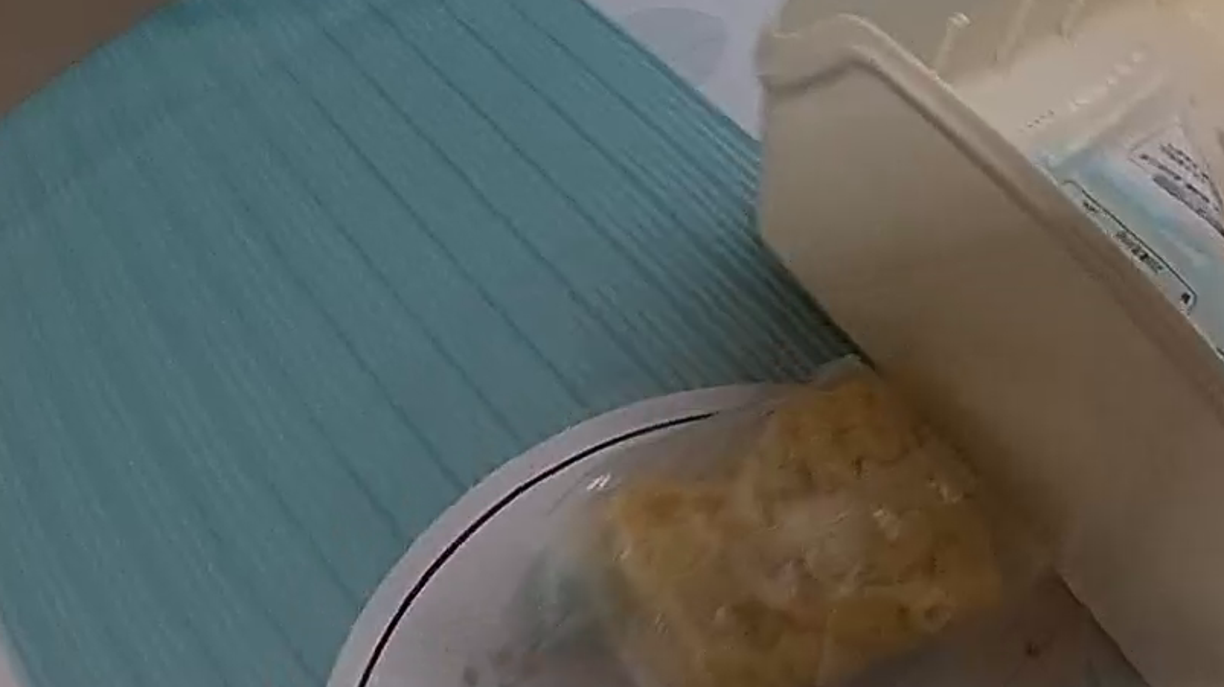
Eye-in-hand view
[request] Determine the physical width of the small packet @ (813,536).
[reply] Probably around 7.7 centimetres.
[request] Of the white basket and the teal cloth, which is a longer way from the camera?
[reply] The teal cloth is further.
